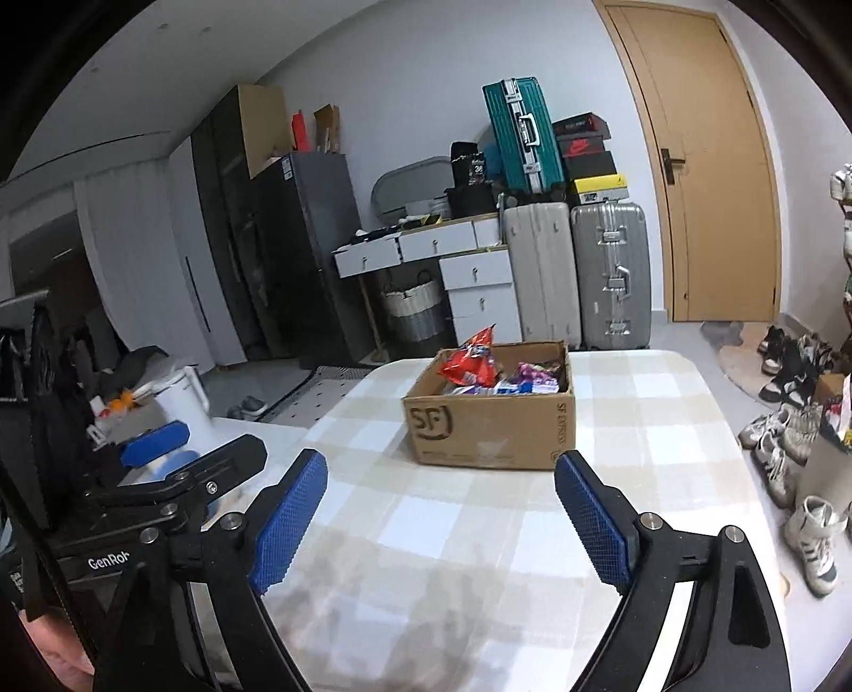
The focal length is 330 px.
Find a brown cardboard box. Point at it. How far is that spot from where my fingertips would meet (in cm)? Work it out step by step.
Where the fingertips would meet: at (443, 458), depth ~ 12.9 cm
Brown cardboard box: at (504, 431), depth ~ 38.5 cm
Ahead = object depth - fingertip depth = 38.5 - 12.9 = 25.6 cm
Right of the fingertips ~ 7.5 cm
Down from the fingertips ~ 3.9 cm
Distance = sqrt(ahead**2 + right**2 + down**2) = sqrt(25.6**2 + 7.5**2 + 3.9**2) = 27.0 cm
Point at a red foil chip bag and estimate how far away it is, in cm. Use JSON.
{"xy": [468, 366], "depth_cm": 46.0}
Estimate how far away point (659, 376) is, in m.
0.490
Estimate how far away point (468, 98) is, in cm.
152.1
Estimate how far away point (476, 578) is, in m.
0.268
